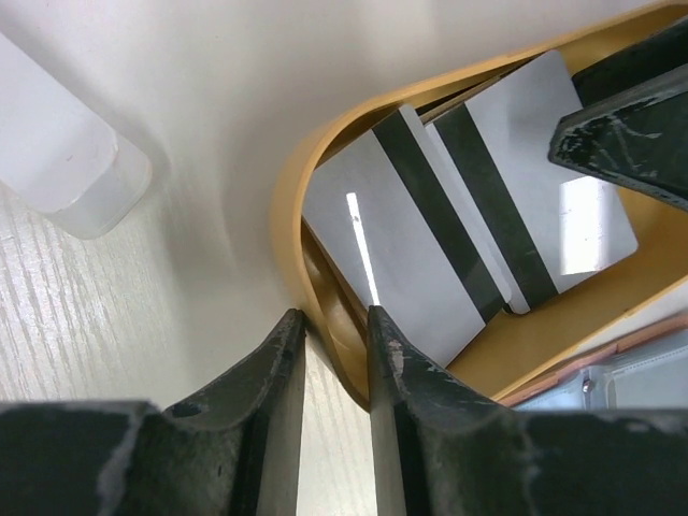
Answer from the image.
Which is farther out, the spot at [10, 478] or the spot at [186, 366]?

spot at [186, 366]

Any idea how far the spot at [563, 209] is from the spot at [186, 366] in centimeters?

15

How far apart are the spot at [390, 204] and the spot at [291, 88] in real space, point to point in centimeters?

5

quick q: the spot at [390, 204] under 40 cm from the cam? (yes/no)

Yes

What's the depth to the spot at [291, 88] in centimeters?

16

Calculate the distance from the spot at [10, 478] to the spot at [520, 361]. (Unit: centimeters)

16

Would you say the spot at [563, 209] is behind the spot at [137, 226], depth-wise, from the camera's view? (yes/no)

Yes

